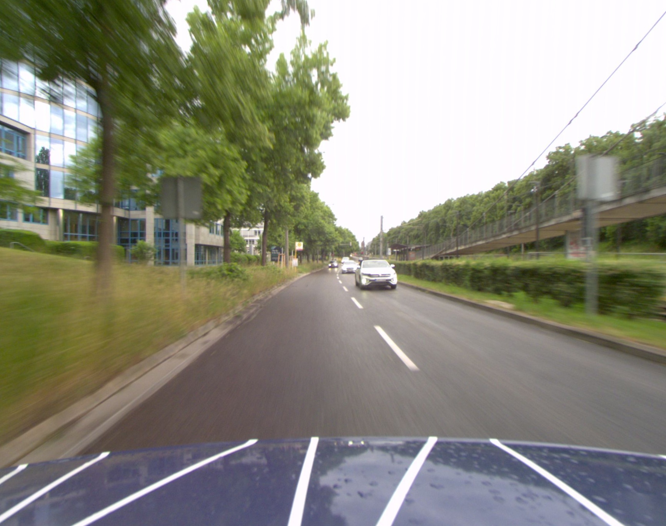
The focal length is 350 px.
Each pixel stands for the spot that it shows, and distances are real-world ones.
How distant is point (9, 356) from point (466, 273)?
53.0 feet

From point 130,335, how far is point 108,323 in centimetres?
44

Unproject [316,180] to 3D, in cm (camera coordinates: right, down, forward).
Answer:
(-77, -352, 1483)

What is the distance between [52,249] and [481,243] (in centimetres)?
3547

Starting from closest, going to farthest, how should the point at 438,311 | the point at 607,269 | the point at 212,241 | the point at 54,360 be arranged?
1. the point at 54,360
2. the point at 607,269
3. the point at 438,311
4. the point at 212,241

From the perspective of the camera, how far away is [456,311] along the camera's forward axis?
1007 centimetres

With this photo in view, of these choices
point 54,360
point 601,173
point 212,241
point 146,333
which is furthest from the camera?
point 212,241

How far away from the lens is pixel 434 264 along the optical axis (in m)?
21.2

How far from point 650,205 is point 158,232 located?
4919cm

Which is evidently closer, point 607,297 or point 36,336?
point 36,336

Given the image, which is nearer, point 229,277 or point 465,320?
point 465,320

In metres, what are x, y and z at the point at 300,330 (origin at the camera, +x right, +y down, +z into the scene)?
(-0.79, 1.59, 8.17)

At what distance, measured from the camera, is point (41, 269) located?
7.96m

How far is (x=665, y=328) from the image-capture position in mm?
7888

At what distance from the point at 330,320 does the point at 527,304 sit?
18.4 ft

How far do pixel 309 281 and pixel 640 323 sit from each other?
1957cm

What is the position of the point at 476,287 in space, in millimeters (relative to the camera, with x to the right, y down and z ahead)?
(6051, 1054, 15170)

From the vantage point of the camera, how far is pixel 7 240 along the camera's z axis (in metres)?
21.3

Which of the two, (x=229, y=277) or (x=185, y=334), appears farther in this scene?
(x=229, y=277)

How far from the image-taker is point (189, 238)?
4425 cm

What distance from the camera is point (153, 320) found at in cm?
539

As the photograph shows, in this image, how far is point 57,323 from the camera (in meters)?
4.19

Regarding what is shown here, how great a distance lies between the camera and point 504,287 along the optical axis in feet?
42.9
